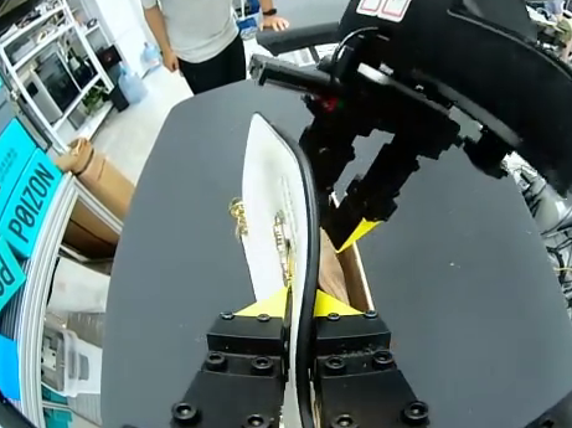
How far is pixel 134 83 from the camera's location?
2.764 metres

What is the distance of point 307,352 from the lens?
8.9cm

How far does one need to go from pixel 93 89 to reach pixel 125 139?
4.283ft

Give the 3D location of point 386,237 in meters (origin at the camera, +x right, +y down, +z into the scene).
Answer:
(0.127, 0.031, 0.316)

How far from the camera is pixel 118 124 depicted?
105.98 inches

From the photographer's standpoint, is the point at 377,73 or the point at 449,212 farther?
the point at 449,212

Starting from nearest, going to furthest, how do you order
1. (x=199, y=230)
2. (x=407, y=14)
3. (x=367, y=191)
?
(x=407, y=14) < (x=367, y=191) < (x=199, y=230)

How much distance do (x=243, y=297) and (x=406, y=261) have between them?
0.206m

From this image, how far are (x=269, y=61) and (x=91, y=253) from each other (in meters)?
1.710

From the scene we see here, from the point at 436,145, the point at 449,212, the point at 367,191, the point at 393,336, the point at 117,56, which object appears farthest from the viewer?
the point at 117,56

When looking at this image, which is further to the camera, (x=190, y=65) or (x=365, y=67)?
(x=190, y=65)

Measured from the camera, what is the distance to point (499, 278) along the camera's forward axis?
0.793ft

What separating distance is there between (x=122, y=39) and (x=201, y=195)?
13.644ft

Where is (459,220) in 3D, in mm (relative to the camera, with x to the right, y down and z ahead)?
(233, 12, 298)

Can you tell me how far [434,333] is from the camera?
0.238 m

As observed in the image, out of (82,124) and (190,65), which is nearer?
(190,65)

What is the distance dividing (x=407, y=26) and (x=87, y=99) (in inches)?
162.84

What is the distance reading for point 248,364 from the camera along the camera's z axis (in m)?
0.074

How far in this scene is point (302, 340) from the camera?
0.294 ft

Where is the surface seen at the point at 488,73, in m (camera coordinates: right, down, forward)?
(0.050, -0.034, 0.044)

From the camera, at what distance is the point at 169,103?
2.561 metres

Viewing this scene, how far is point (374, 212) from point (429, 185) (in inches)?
9.97

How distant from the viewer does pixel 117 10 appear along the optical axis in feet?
7.949
